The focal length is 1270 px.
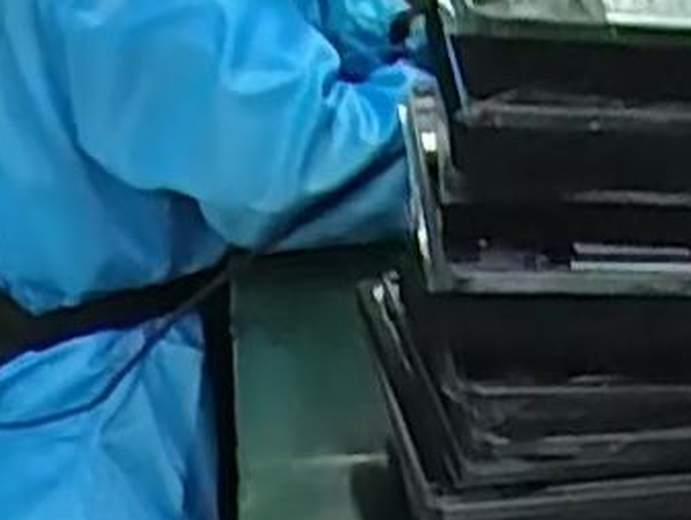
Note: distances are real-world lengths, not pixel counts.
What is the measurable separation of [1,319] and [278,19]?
313mm

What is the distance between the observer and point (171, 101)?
2.832 ft

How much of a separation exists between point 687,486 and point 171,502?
53.2 cm

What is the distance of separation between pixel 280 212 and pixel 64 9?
0.617 ft

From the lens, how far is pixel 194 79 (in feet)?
2.71

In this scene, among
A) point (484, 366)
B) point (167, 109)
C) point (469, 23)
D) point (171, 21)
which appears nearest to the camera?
point (469, 23)

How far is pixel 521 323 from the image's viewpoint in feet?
1.48

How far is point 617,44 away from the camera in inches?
15.71

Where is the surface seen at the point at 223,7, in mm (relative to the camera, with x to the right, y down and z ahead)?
(-72, -151, 775)

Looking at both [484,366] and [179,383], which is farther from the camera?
[179,383]

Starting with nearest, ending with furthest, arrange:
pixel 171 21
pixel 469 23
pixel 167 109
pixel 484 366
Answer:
pixel 469 23
pixel 484 366
pixel 171 21
pixel 167 109

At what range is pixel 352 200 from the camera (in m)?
0.81

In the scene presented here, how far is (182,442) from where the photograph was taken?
37.08 inches

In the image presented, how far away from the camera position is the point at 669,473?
0.48 m

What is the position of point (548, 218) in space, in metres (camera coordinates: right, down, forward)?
(0.072, -0.015, 0.445)

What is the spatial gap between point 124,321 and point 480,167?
0.56 meters

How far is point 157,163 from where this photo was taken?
92.4 cm

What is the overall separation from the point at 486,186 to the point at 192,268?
19.89 inches

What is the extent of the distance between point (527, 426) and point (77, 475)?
1.833ft

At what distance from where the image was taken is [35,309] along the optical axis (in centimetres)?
94.8

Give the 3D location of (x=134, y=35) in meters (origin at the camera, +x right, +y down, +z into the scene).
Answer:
(-0.131, -0.140, 0.813)

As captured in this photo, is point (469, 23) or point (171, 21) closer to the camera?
point (469, 23)
